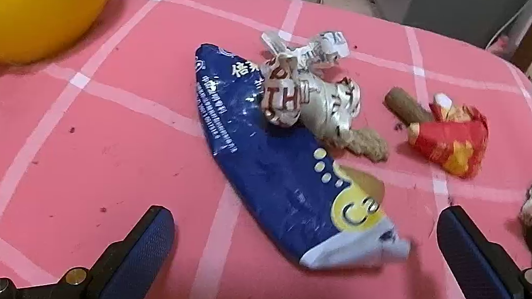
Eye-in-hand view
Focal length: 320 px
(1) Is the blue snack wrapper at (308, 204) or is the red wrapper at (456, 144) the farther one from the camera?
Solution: The red wrapper.
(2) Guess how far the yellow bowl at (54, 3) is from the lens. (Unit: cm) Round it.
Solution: 13 centimeters.
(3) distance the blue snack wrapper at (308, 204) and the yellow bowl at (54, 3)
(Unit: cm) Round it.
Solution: 17 centimeters.
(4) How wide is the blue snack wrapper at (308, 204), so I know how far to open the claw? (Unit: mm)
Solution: 43 millimeters.
